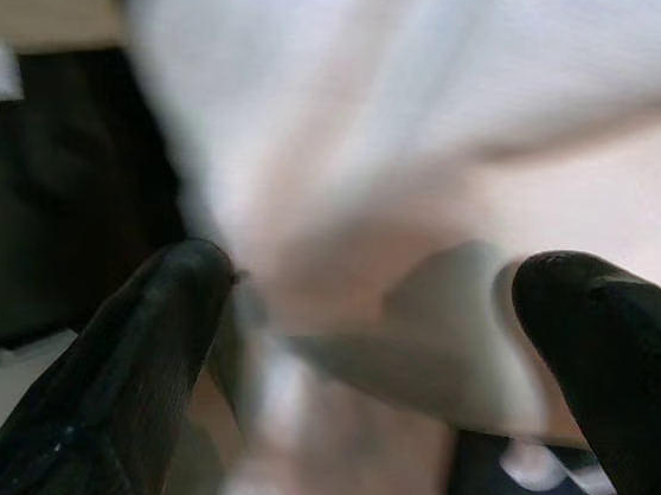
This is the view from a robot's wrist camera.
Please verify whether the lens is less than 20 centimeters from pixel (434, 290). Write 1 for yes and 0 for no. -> 1
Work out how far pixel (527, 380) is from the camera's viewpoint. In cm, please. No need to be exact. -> I'd estimate 11 centimeters.
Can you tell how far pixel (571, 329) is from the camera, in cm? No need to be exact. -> It's about 8 centimeters away.
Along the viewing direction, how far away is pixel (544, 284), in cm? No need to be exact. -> It's 9 centimeters away.
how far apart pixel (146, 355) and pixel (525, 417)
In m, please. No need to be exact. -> ~0.09 meters
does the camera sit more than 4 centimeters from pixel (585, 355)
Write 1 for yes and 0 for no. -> 1
